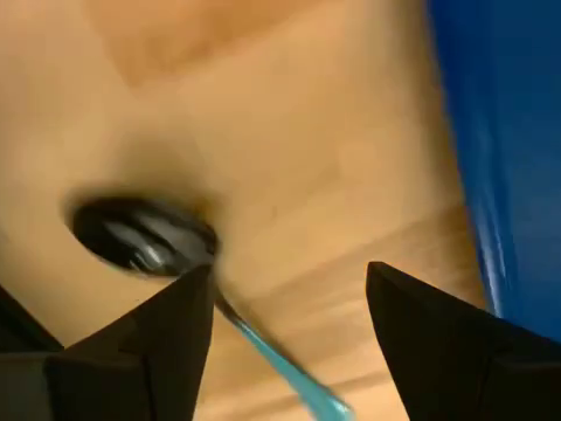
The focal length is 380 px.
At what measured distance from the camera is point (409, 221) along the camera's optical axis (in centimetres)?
17.1

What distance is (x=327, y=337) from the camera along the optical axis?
0.20 m

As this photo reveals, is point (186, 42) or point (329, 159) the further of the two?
point (329, 159)

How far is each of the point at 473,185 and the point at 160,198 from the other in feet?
0.40

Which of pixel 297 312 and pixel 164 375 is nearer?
pixel 164 375

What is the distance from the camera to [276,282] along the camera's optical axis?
0.596 ft

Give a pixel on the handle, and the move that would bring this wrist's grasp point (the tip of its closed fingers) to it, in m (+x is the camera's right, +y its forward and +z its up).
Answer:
(281,368), offset (-0.002, 0.104, -0.069)

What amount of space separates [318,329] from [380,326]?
0.353ft

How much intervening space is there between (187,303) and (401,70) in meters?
0.11

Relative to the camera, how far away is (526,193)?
6.56 inches

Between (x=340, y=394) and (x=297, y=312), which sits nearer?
(x=297, y=312)

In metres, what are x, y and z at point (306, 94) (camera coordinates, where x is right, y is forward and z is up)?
(0.009, 0.139, 0.042)

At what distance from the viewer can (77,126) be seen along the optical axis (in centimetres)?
13.7

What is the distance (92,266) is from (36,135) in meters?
0.06

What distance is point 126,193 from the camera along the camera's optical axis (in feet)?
0.49

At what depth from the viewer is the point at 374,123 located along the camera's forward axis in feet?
0.48

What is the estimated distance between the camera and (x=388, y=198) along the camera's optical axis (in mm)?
164

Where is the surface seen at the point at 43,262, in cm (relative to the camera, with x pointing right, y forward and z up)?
(-10.8, 16.4, -2.4)
